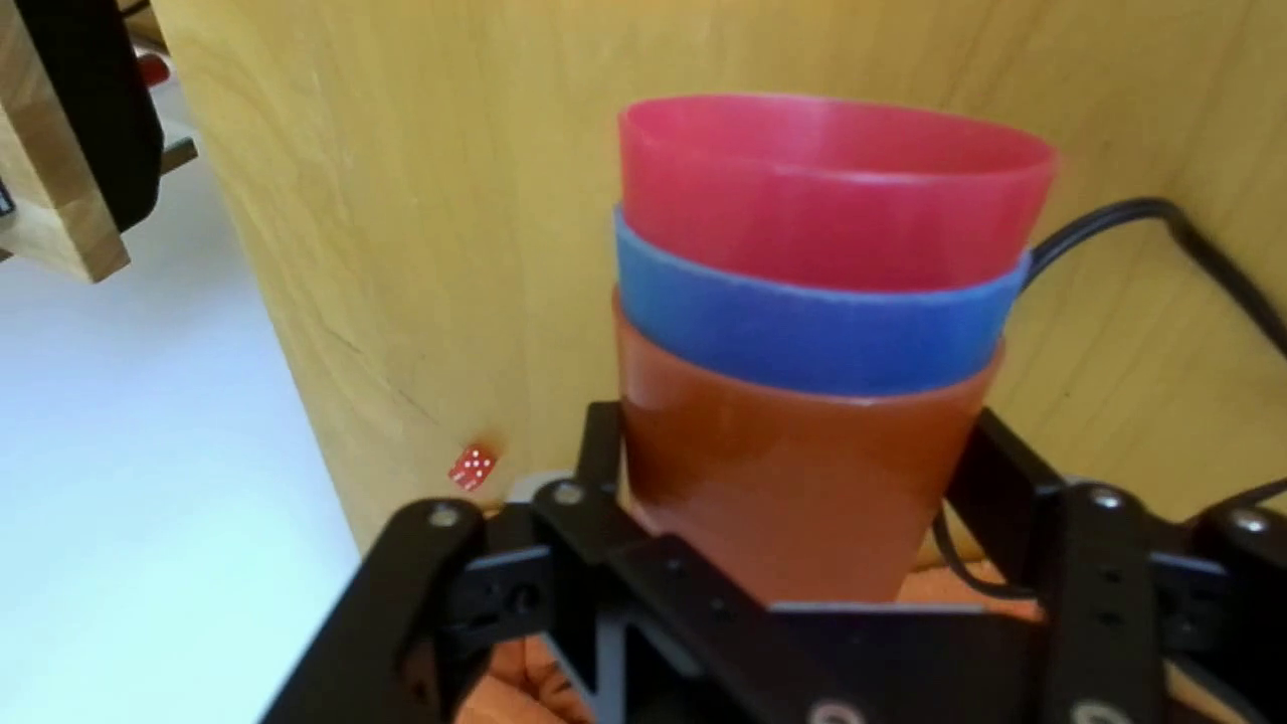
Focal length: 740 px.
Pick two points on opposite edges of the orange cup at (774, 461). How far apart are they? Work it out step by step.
True span ≈ 6.2 cm
Endpoints: (625, 433), (943, 494)
Span in pixels = √((943 − 625)² + (494 − 433)²) = 324 px
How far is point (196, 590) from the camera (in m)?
0.653
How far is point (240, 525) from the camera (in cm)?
69.9
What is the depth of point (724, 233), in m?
0.109
